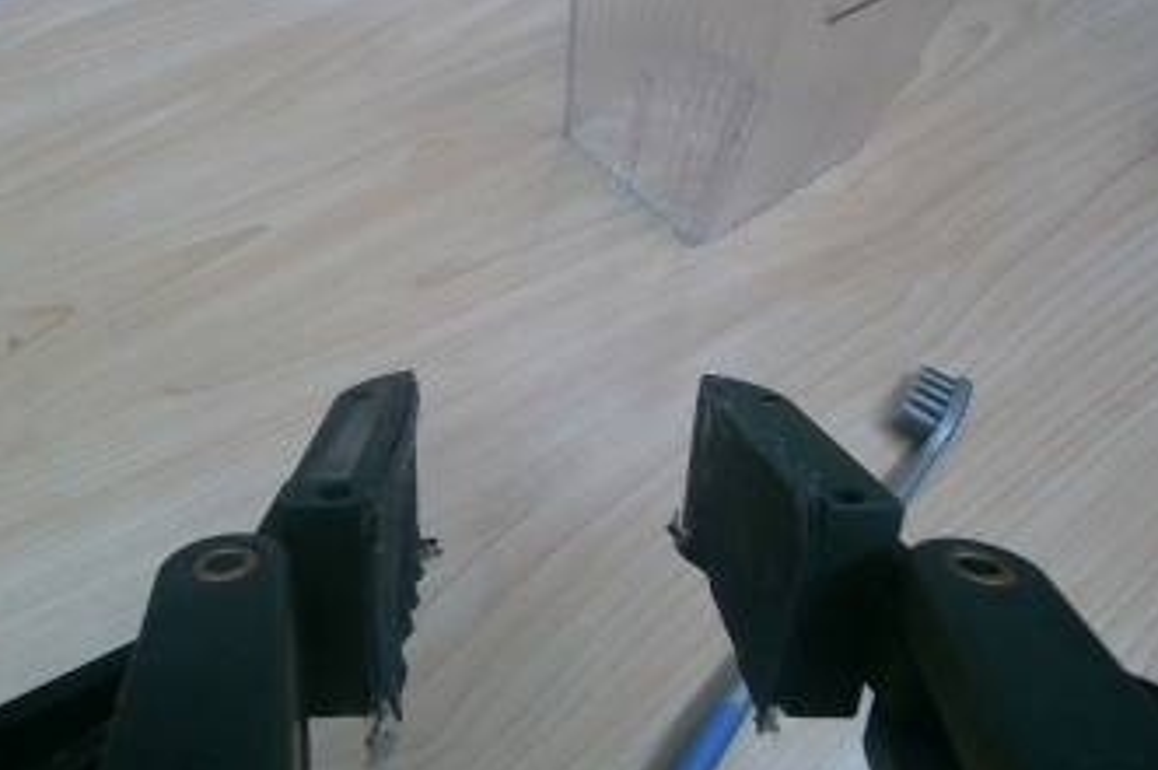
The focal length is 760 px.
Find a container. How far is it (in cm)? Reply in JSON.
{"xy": [725, 99], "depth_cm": 22.7}
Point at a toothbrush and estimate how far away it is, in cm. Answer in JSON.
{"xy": [939, 404], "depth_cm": 23.8}
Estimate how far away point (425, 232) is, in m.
0.281
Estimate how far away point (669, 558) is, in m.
0.219
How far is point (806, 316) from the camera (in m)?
0.266
